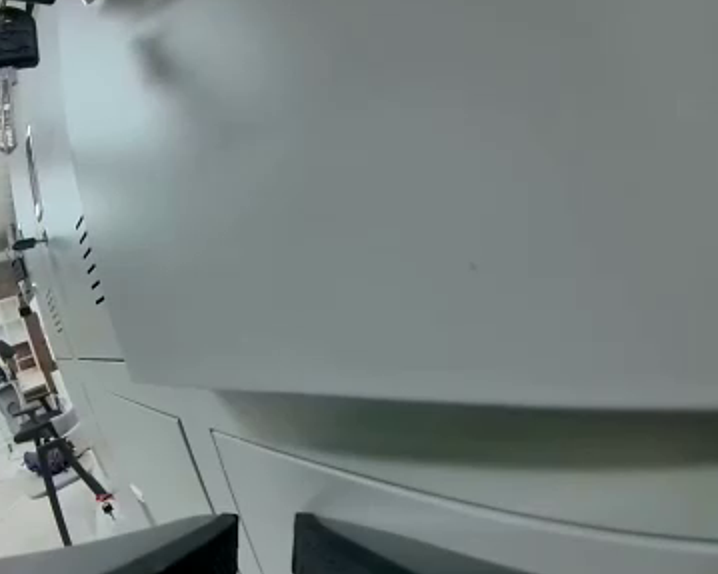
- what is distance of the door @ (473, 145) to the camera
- The depth is 1.5 inches.
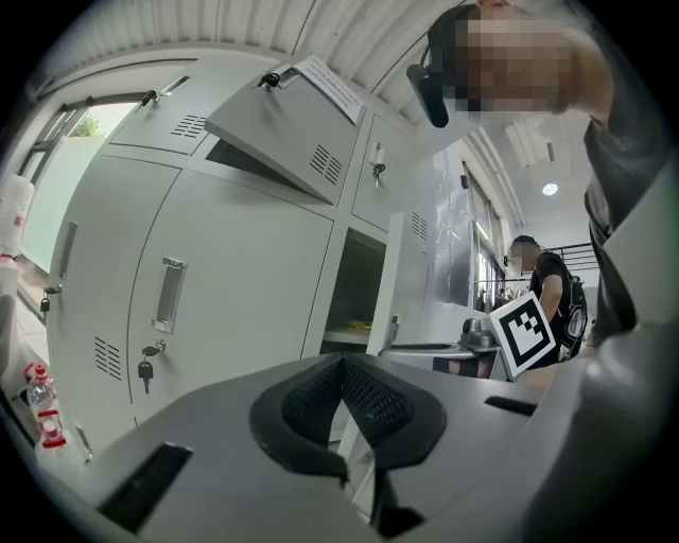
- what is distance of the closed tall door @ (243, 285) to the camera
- The depth is 8.7 inches.
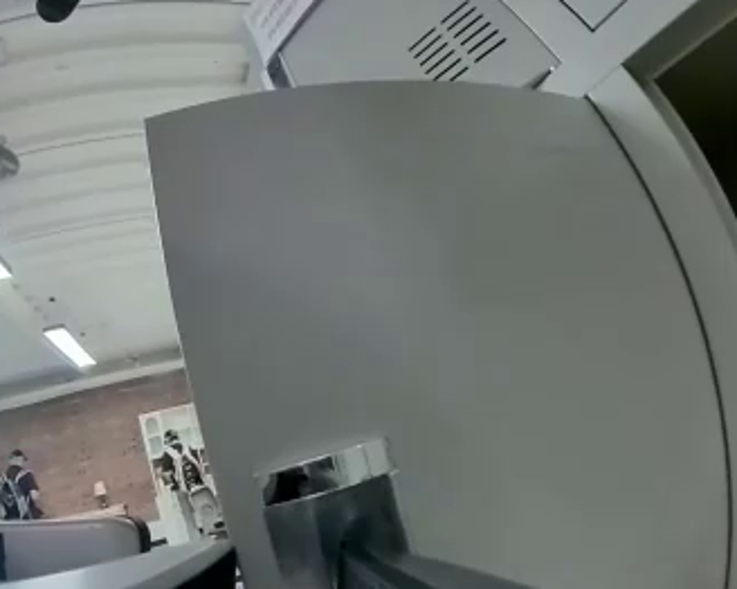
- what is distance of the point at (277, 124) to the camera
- The depth is 5.4 inches.
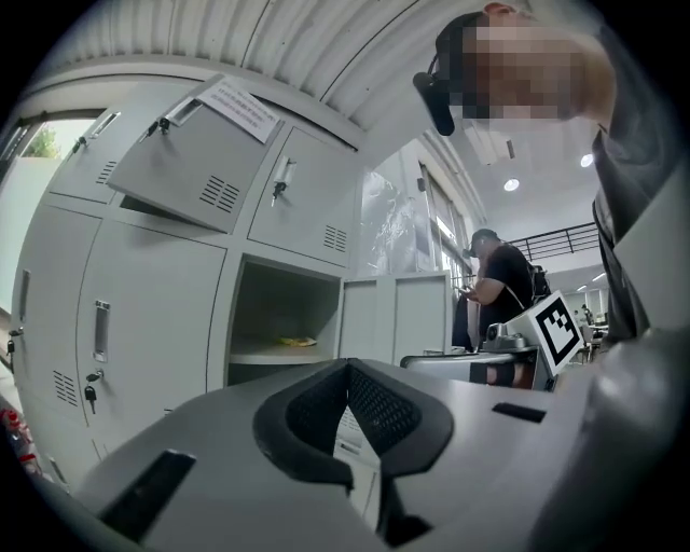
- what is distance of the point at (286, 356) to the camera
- The depth is 14.4 inches.
